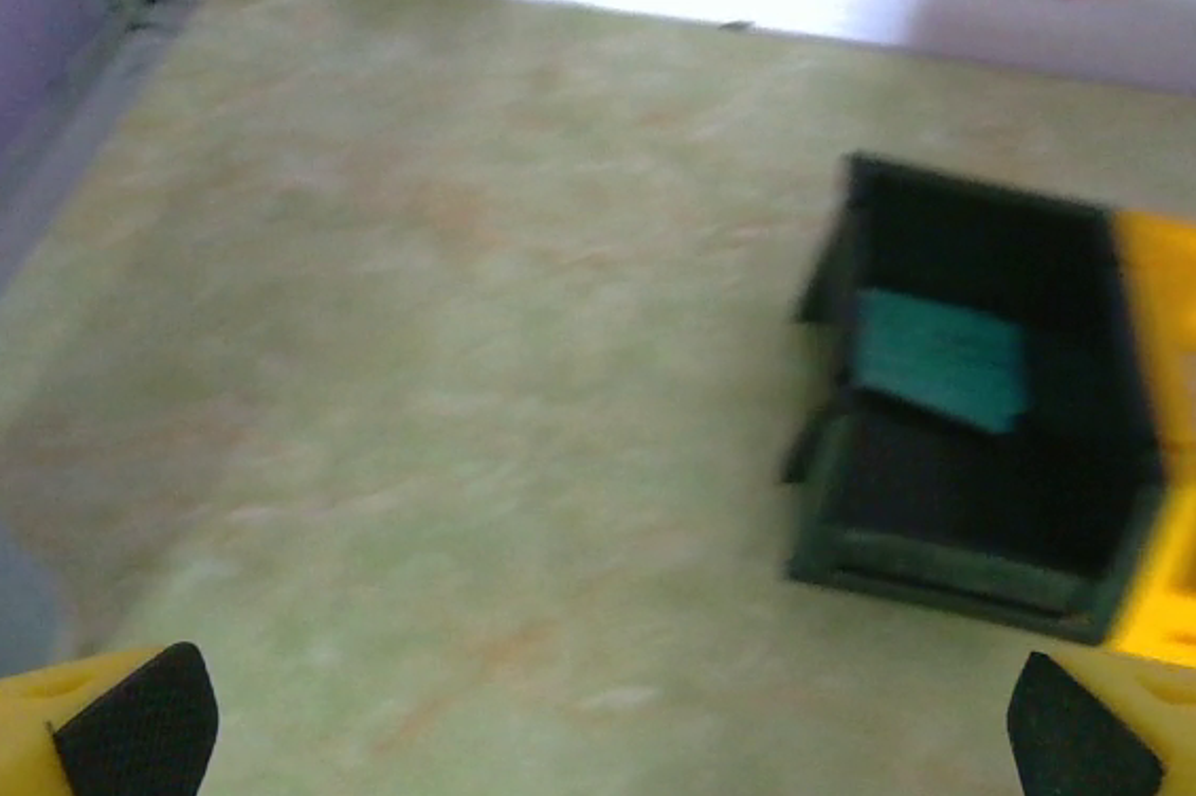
Prompt: Exceeds 2.1 inches in width: the black bin? Return JSON.
Response: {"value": true}

Prompt: Please report the distance between the lens and the teal-green card. Use inches. No need to be exact. Return JSON.
Response: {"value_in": 15}

Prompt: Could you work out the distance between the black bin seen at (1101, 403) and the teal-green card seen at (943, 356) in inches? No need to be exact. Return JSON.
Response: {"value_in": 3}

